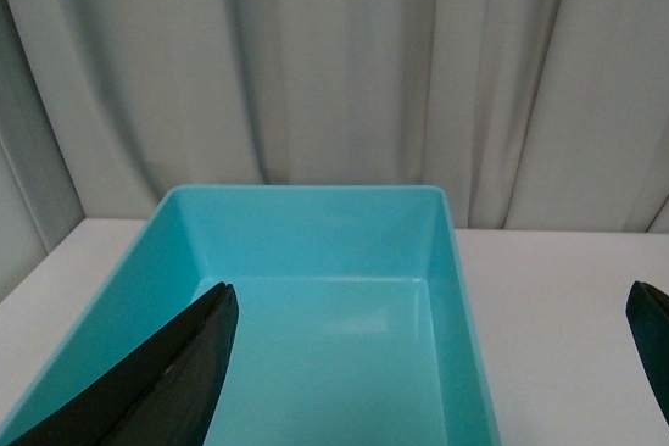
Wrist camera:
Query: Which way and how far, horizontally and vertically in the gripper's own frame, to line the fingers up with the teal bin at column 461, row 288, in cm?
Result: It's 4 cm right and 14 cm down in the gripper's frame.
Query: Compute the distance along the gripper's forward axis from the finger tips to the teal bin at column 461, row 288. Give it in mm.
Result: 157 mm from the fingertips.
